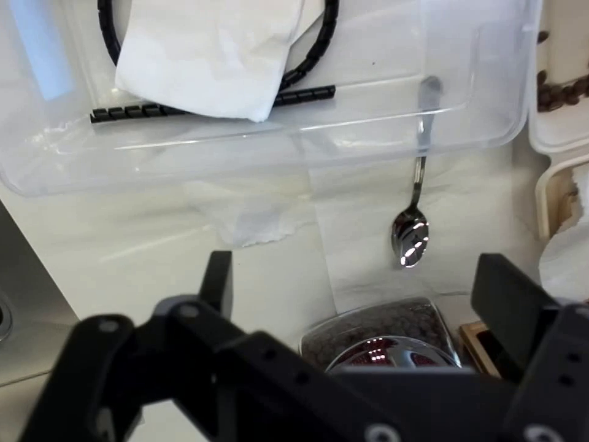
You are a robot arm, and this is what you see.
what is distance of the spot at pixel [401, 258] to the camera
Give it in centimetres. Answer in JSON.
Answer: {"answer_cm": 43.3}
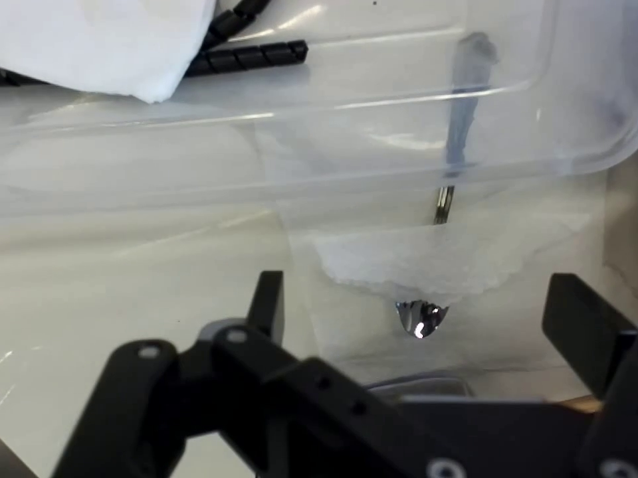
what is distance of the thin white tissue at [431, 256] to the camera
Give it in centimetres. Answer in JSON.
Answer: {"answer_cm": 28.7}
